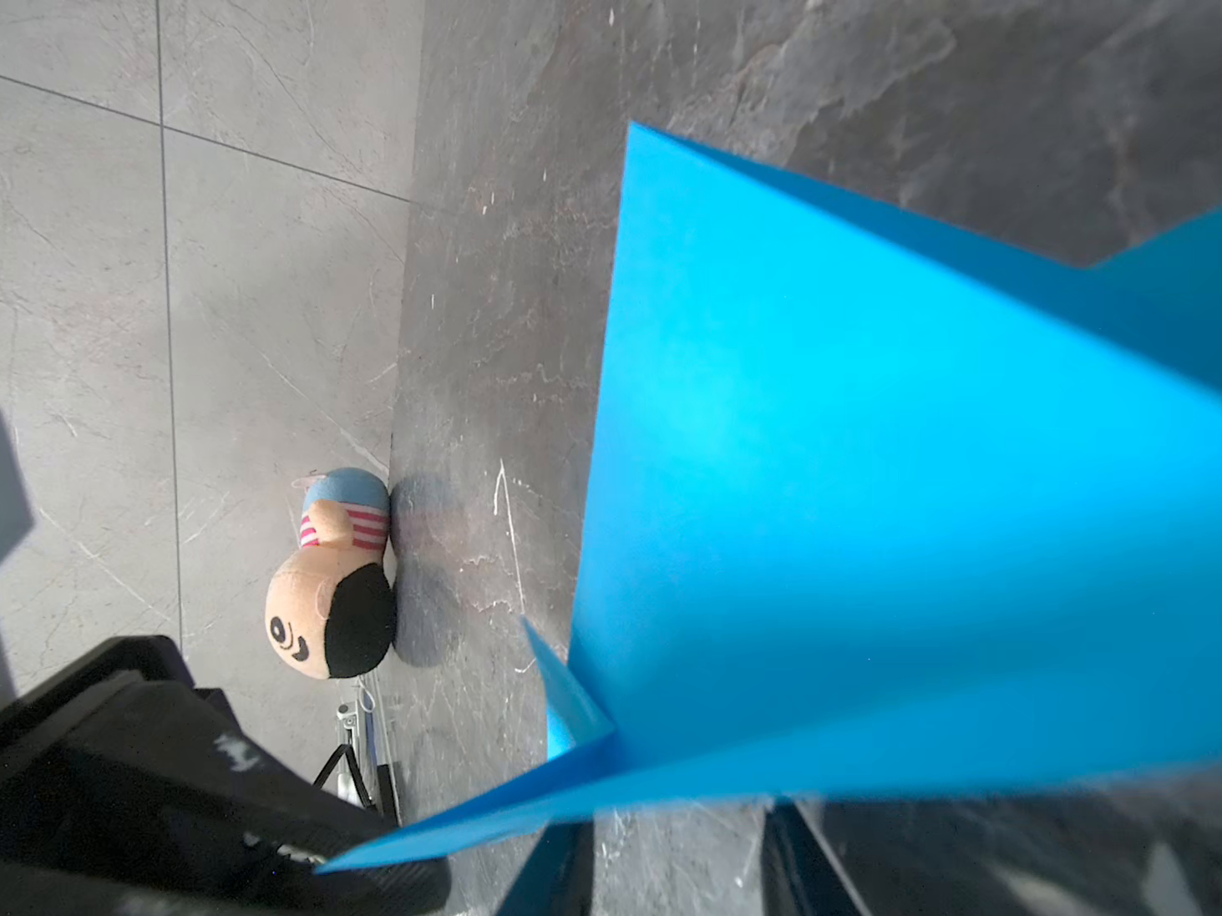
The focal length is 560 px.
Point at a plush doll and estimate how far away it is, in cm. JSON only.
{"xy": [330, 599], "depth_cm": 45.4}
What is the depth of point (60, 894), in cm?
9.5
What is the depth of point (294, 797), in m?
0.12
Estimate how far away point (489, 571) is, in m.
0.27
